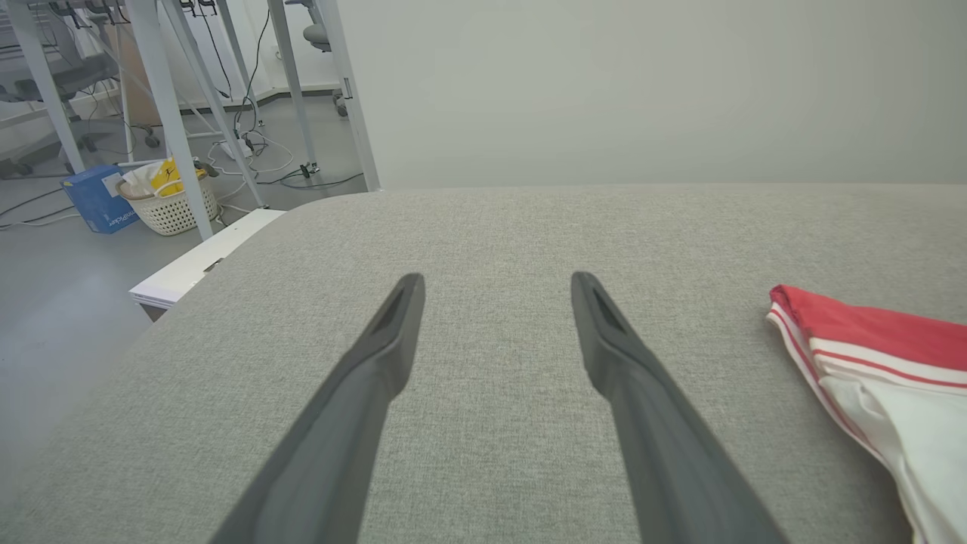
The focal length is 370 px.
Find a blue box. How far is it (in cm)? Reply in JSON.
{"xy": [102, 206], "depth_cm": 124.9}
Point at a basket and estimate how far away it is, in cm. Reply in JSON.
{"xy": [162, 212], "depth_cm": 120.0}
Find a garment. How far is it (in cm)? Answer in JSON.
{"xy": [881, 357], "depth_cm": 19.1}
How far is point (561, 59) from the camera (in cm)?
58.1
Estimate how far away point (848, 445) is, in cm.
17.7
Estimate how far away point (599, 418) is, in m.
0.201
